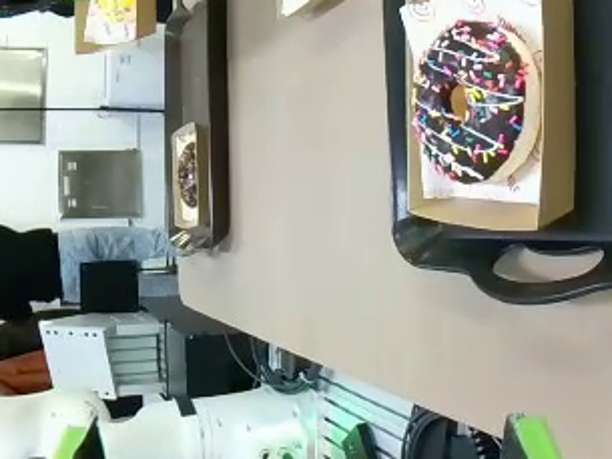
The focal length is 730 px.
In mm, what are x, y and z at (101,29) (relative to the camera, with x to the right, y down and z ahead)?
(-220, -217, 746)

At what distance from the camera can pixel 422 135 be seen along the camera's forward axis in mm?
439

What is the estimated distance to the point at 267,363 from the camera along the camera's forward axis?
3.884 feet

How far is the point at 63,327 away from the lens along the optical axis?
7.006ft

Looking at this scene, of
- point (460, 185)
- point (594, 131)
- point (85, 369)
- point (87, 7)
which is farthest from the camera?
point (85, 369)

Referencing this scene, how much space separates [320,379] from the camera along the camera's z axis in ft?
3.45

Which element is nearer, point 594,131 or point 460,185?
point 594,131

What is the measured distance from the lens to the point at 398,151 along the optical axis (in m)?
0.50

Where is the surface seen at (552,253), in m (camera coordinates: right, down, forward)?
(0.138, 0.013, 0.392)

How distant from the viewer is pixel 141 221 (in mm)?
4582

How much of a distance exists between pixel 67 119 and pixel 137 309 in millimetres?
2258

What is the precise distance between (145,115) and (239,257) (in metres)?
3.83

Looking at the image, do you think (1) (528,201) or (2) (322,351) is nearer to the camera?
(1) (528,201)

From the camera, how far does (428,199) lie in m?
0.45

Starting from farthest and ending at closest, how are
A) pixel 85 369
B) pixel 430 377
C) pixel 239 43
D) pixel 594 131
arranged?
pixel 85 369, pixel 239 43, pixel 430 377, pixel 594 131

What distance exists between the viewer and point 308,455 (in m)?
1.07

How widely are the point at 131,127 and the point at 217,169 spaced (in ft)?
12.26

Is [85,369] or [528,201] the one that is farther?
[85,369]

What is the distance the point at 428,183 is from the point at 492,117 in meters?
0.08

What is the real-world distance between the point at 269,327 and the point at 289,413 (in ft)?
1.03

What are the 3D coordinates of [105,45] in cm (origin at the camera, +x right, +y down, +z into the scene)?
(-21.5, -19.9, 74.8)

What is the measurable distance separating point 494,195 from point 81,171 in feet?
14.17

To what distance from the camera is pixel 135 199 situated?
14.972 ft
